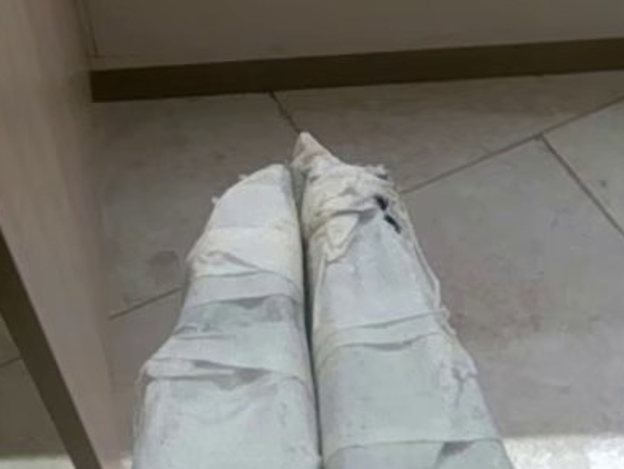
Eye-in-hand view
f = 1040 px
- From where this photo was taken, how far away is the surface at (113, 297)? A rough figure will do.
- 85cm
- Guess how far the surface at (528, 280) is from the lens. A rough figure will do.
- 87cm
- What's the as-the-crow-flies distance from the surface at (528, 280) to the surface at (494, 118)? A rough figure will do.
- 18cm
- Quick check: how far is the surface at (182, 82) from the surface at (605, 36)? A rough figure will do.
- 38cm
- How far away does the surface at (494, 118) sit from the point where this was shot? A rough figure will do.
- 97cm
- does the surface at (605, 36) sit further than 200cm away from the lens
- No
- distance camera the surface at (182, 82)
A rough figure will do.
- 96cm
